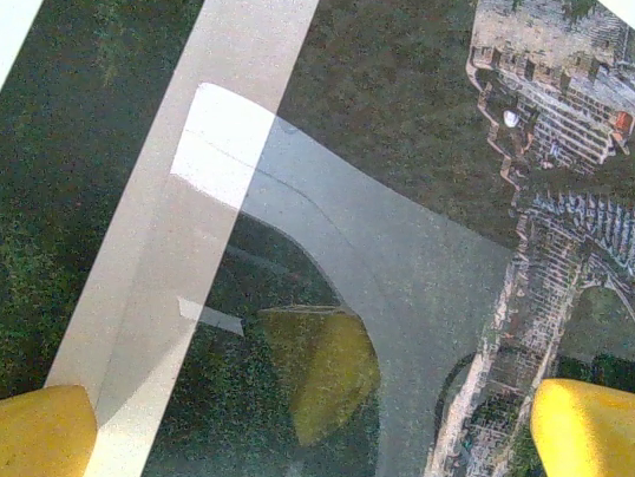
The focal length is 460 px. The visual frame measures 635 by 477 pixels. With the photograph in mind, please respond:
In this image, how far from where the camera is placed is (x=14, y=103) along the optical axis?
9.0 cm

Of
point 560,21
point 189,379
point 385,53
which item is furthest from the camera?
point 560,21

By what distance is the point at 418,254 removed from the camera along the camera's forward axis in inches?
5.04

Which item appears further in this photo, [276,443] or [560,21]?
[560,21]

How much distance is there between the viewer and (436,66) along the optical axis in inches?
5.14

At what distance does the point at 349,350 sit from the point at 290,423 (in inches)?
0.91

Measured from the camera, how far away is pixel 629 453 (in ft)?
0.23

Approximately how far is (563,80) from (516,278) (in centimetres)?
6.6

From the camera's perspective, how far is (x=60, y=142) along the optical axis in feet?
0.31

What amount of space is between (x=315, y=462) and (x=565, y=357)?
0.287 feet

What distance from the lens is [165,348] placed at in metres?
0.10

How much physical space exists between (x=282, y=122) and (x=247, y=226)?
27 millimetres

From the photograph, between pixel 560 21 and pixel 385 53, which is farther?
pixel 560 21

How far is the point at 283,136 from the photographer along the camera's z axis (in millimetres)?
112

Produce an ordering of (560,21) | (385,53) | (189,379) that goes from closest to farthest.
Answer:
(189,379), (385,53), (560,21)

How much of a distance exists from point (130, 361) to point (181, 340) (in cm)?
1.1

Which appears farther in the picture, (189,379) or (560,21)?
(560,21)

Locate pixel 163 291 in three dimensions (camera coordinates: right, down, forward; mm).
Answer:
(-34, 12, 101)

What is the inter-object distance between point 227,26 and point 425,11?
5.8 centimetres

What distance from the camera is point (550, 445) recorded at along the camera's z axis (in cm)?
9.0

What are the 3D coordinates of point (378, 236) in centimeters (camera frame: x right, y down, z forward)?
(1.6, 0.0, 12.3)

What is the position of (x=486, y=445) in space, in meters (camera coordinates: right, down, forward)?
(0.049, 0.060, 0.134)

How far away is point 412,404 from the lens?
126mm
